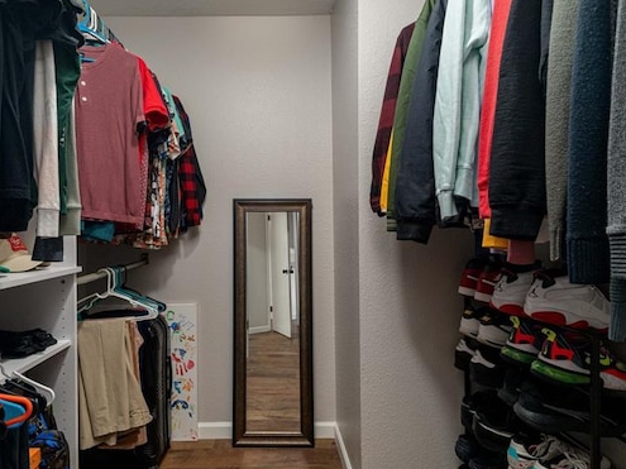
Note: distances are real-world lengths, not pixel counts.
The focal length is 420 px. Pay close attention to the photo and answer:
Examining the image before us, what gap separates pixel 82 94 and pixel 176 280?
4.06 ft

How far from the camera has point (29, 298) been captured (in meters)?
1.39

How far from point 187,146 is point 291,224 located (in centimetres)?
71

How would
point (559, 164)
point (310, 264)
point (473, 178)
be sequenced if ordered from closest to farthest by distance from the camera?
point (559, 164), point (473, 178), point (310, 264)

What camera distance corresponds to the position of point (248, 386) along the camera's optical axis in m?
2.33

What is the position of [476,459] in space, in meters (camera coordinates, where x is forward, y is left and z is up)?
(1.56, -0.57, -0.79)

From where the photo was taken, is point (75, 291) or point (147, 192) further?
point (147, 192)

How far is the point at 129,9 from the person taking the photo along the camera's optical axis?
7.50ft

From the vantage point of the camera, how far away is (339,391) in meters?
2.30

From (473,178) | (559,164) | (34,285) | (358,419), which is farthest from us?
(358,419)

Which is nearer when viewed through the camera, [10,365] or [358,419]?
[10,365]

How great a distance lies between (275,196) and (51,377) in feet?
4.66

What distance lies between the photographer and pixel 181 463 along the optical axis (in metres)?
2.07

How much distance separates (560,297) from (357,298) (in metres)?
0.76

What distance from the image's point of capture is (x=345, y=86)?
78.6 inches

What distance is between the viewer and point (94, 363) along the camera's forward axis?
167cm

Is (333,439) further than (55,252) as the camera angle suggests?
Yes

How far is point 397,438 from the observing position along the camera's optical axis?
5.65ft

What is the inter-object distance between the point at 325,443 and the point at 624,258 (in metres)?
2.07

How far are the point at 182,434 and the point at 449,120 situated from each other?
213 centimetres

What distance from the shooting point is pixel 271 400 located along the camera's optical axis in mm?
2342

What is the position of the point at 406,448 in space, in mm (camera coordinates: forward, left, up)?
(1729, -364, -845)

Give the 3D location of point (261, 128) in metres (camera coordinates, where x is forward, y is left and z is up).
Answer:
(2.42, 0.30, 0.61)
